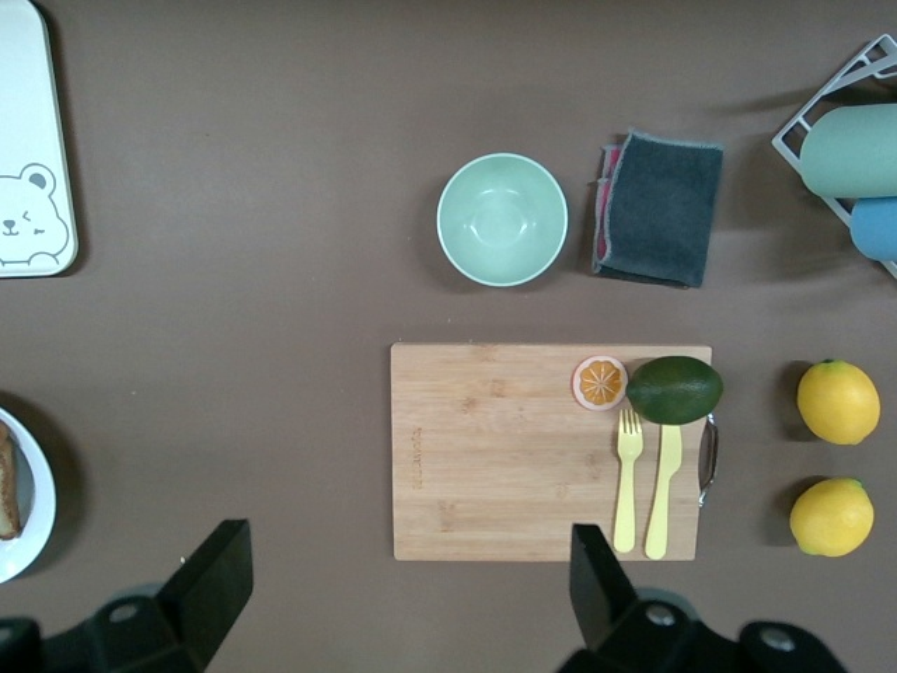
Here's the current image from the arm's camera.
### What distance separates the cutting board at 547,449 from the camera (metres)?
0.573 m.

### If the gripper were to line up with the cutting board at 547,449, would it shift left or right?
Right.

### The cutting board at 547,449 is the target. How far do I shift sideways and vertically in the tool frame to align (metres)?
0.115 m right, 0.104 m down.

